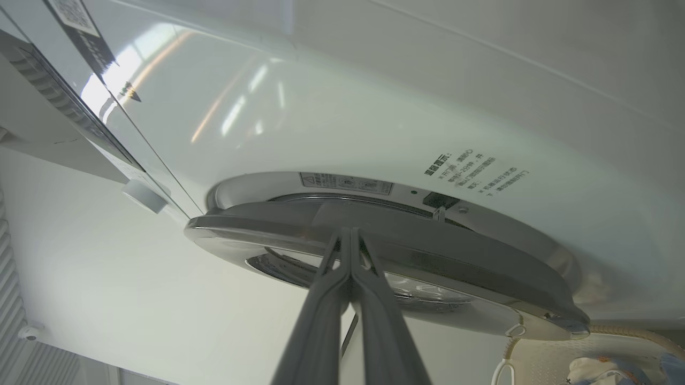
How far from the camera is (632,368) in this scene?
0.345m

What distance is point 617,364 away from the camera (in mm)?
359

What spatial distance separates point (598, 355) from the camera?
0.386 meters

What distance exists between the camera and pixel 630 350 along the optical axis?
0.343 meters

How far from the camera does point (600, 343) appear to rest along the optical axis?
1.203 feet

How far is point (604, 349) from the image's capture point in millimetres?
370
